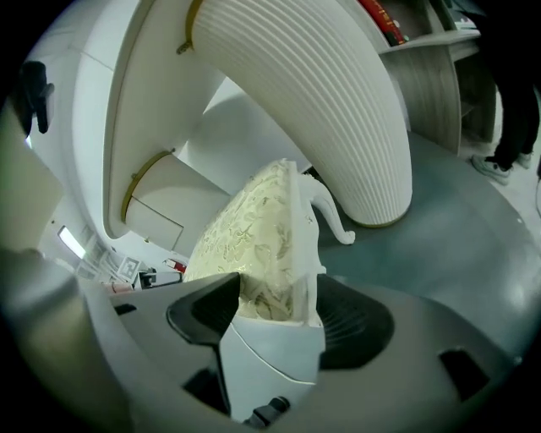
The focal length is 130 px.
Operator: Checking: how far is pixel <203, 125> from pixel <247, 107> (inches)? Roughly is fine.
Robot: 11
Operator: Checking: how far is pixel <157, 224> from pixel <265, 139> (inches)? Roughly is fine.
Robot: 25
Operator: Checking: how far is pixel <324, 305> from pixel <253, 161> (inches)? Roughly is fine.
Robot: 29
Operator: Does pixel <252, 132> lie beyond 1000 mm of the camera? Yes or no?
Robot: no
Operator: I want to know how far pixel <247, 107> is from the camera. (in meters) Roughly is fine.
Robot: 0.55
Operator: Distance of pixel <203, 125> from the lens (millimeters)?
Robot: 593
